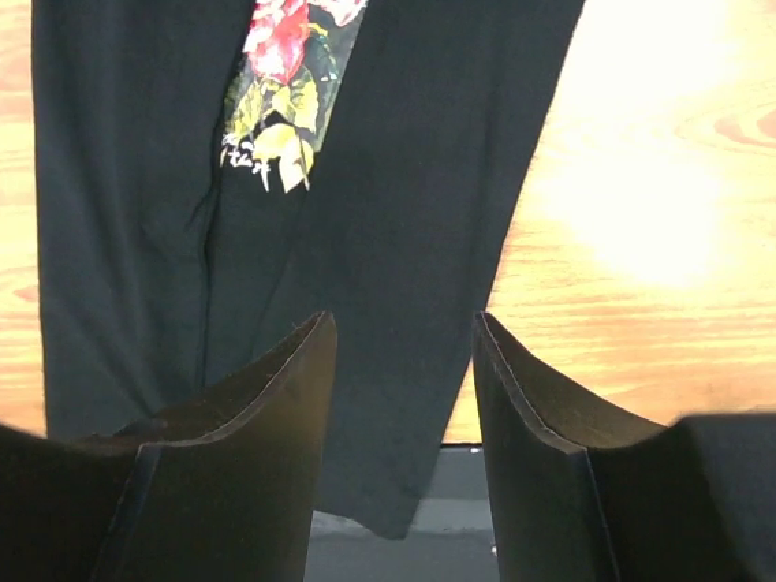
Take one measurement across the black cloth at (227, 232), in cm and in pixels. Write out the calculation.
Real size ≈ 28.4 cm
Edges: (38, 232), (506, 232)
Size in the image = 506 - 38 = 468 px
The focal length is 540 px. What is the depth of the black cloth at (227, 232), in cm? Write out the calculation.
Depth = focal length · real size / size in the image = 540 · 28.4 / 468 = 32.8 cm
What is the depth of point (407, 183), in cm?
29.8
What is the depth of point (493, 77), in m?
0.276
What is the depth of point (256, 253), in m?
0.317
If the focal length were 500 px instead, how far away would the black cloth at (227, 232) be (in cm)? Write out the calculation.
Depth = focal length · real size / size in the image = 500 · 28.4 / 468 = 30.3 cm
